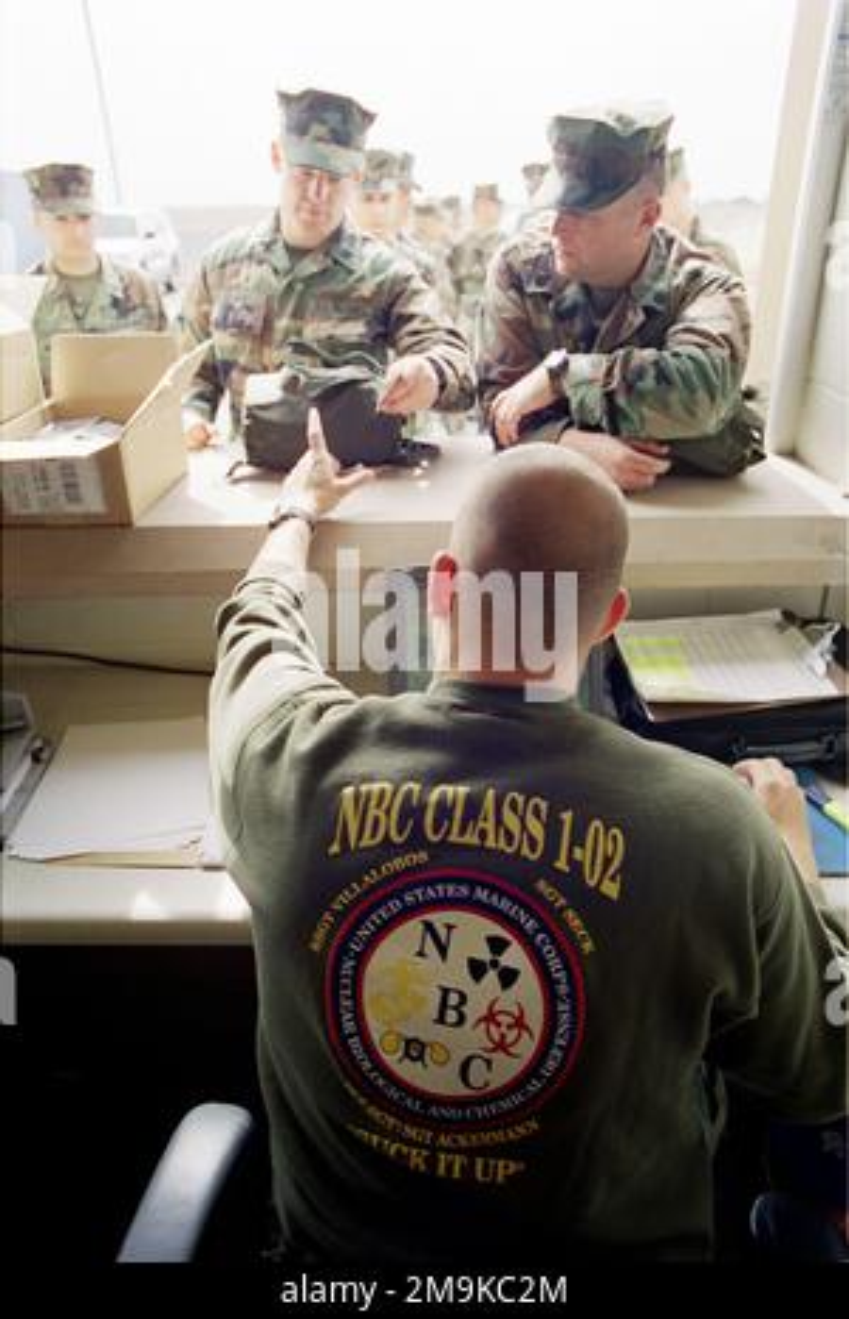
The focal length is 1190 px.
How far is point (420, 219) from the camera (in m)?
1.73
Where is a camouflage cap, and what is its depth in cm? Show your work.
Location: (604, 154)
Endpoints: (536, 199), (666, 111)
Span in pixels = √((666 − 536)² + (199 − 111)²) = 157 px
Actual span ≈ 19.5 cm
Depth = focal length × actual span ÷ span in pixels = 1190 × 19.5 ÷ 157 = 147.8 cm
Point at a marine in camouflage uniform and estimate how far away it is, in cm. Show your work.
Location: (624, 329)
Endpoints: (553, 123), (674, 468)
Span in pixels = √((674 − 553)² + (468 − 123)²) = 366 px
Actual span ≈ 48.8 cm
Depth = focal length × actual span ÷ span in pixels = 1190 × 48.8 ÷ 366 = 158.7 cm
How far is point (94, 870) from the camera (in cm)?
152.8
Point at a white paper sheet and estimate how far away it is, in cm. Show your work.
Location: (120, 791)
Endpoints: (12, 836), (205, 759)
Span in pixels = √((205 − 12)² + (836 − 759)²) = 208 px
Actual span ≈ 28.9 cm
Depth = focal length × actual span ÷ span in pixels = 1190 × 28.9 ÷ 208 = 165.3 cm
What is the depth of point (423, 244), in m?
1.76
